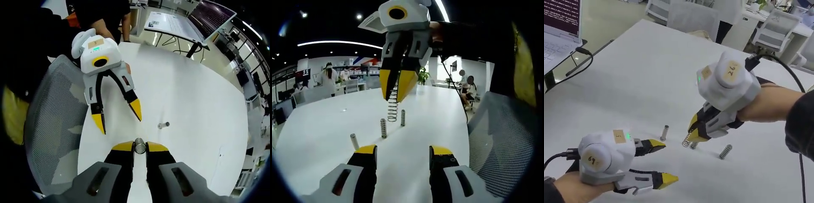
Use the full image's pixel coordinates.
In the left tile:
Seen from the camera, point (155,36) lies at a depth of 1639 millimetres.
Point (143,125) has a depth from the camera of 259 millimetres.
The distance from the bare pin seen at (164,125) to the held spring seen at (139,145) is 124 millimetres.
Of point (152,79) and the bare pin seen at (164,125), the one nearer the lens is the bare pin seen at (164,125).
Along the camera's viewing axis, the held spring seen at (139,145) is 111 millimetres out.
The range from the camera to point (191,166) is 217 millimetres.
Point (185,85) sits 322 millimetres from the camera.
Point (152,79) lies at a distance from point (155,36) of about 2018 millimetres.
